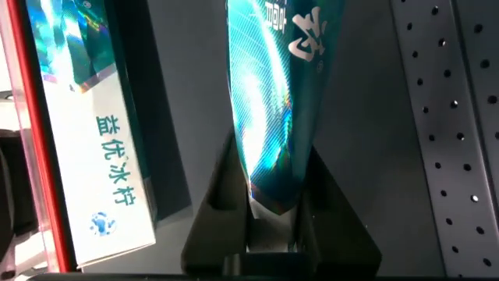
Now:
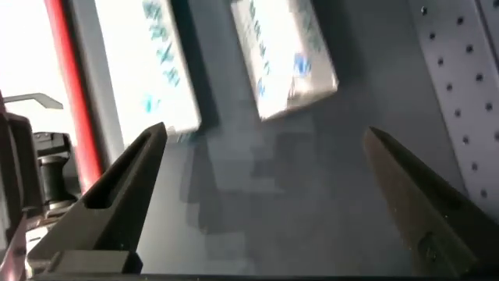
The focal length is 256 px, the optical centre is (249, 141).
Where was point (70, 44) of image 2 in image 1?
[38, 122]
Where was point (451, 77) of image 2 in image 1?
[440, 157]
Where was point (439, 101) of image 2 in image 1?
[426, 177]
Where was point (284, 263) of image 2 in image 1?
out of view
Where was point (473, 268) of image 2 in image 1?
on the gripper
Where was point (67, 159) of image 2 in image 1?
hidden
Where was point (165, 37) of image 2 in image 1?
[122, 152]
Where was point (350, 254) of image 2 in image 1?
out of view
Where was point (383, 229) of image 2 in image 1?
out of view
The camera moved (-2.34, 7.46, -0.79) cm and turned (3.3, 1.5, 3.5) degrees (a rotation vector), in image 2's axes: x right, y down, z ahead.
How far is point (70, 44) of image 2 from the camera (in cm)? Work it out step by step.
In image 1: (38, 122)
Lens distortion: small
With the camera's turn undone = (38, 122) rotated by (-3.3, -1.5, -3.5) degrees = (26, 150)
Shift in y = 150 − 44 = 106 px
Pixels from centre = 150 − 141 = 9 px
Depth = (focal length × move down − pixels from centre × move ahead) ÷ shift = (256 × 7.46 − 9 × (-0.79)) ÷ 106 = (1909.76 − (-7.11)) ÷ 106 = 1916.87 ÷ 106 = 18.1 cm
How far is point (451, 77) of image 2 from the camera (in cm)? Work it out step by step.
In image 1: (440, 157)
Lens distortion: small
With the camera's turn undone = (440, 157) rotated by (-3.3, -1.5, -3.5) degrees = (432, 160)
Shift in y = 160 − 77 = 83 px
Pixels from centre = 160 − 141 = 19 px
Depth = (focal length × move down − pixels from centre × move ahead) ÷ shift = (256 × 7.46 − 19 × (-0.79)) ÷ 83 = (1909.76 − (-15.01)) ÷ 83 = 1924.77 ÷ 83 = 23.2 cm
